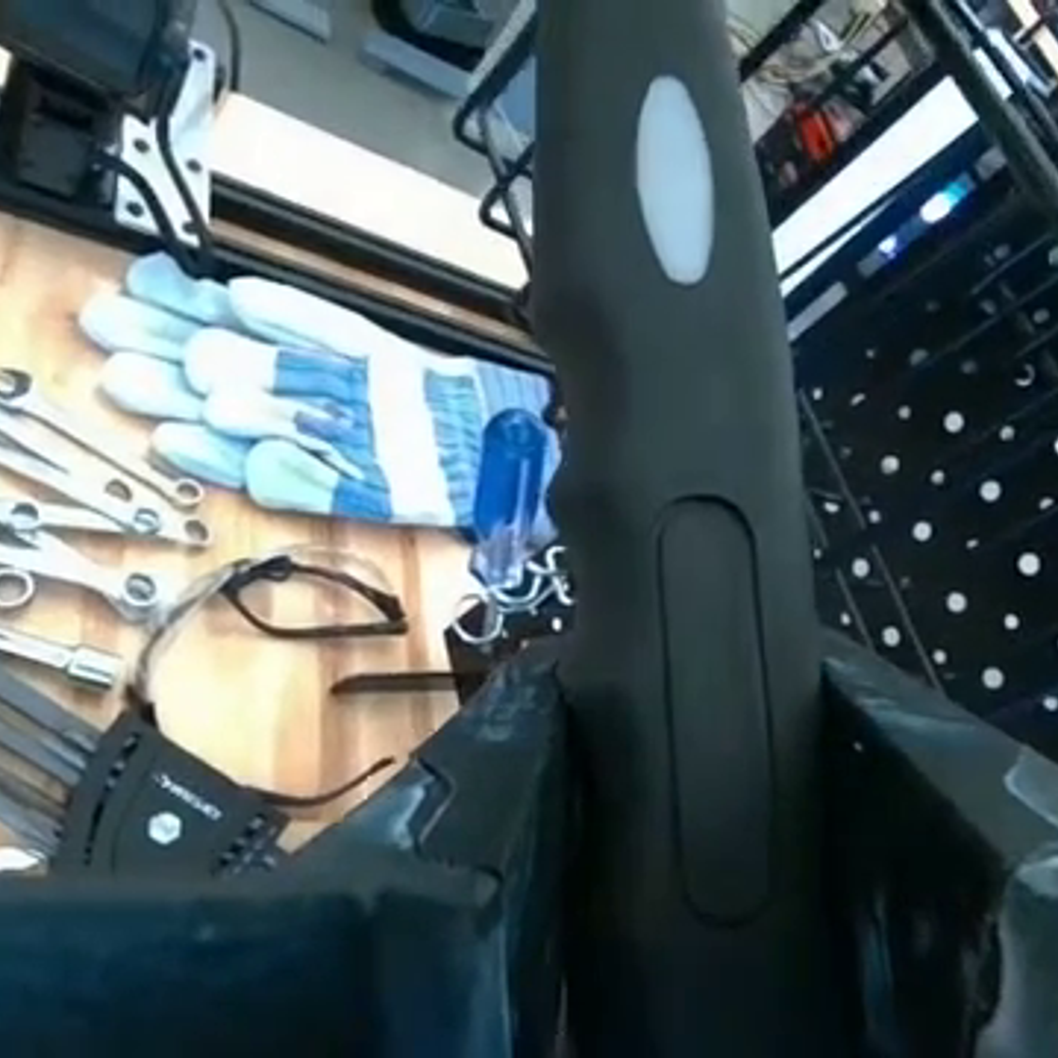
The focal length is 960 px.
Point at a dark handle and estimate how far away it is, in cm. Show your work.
Location: (692, 662)
Edges: (561, 532), (802, 520)
Size in the image = √((802 − 561)² + (532 − 520)²) = 241 px
Physical size ≈ 2.2 cm
Distance = focal length × physical size / size in the image = 960 × 2.2 / 241 = 8.8 cm
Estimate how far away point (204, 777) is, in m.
0.40
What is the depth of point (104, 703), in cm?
41.3
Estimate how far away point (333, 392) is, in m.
0.55
